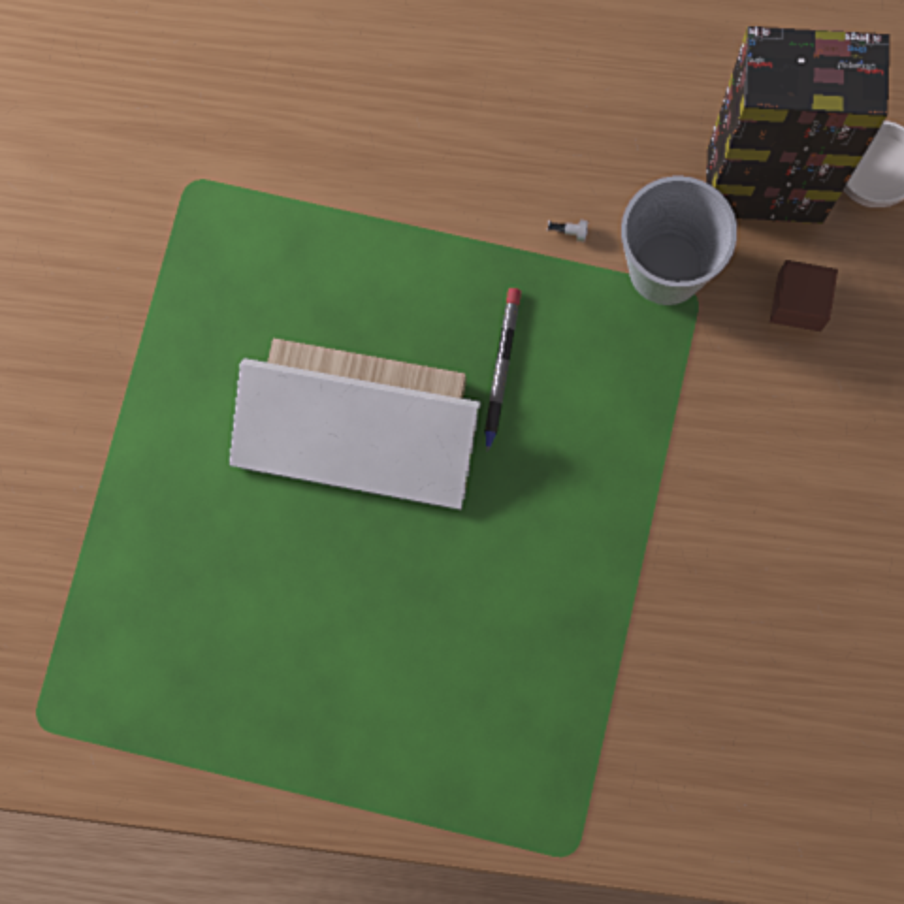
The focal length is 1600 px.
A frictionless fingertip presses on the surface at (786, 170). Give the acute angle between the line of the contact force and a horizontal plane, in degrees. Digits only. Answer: 0
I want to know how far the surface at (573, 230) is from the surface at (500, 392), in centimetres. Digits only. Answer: 12.2
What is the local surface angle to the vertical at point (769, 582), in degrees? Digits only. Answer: 90
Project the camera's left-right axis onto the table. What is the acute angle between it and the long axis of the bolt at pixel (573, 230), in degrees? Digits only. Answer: 10
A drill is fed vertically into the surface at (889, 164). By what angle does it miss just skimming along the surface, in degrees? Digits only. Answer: 90
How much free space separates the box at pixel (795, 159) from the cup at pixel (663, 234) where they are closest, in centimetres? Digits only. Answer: 0.9
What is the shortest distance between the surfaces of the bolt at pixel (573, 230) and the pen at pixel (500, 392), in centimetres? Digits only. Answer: 4.5
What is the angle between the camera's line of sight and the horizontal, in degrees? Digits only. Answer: 79
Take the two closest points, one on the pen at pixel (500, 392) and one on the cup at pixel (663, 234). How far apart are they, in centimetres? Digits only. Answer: 7.4
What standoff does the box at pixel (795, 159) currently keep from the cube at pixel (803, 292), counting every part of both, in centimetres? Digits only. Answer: 3.7
